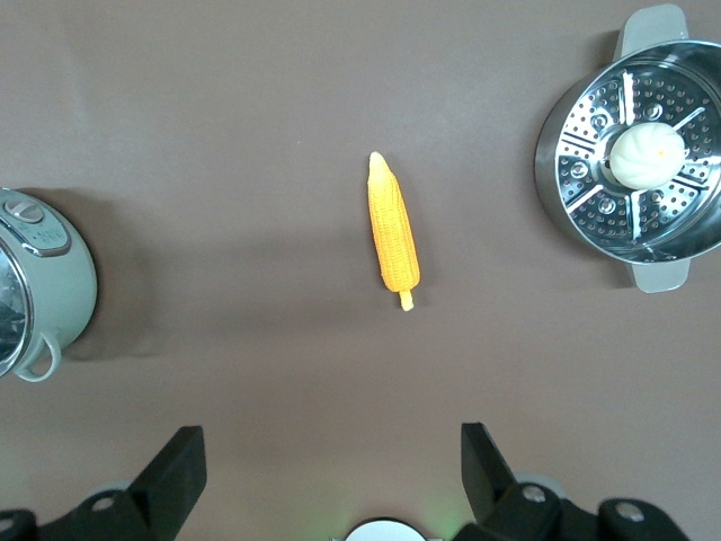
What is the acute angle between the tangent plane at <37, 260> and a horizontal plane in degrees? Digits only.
84

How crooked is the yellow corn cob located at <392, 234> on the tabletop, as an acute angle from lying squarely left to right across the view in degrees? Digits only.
76

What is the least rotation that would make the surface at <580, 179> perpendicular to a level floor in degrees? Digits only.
90

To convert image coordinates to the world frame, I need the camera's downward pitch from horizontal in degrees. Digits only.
76

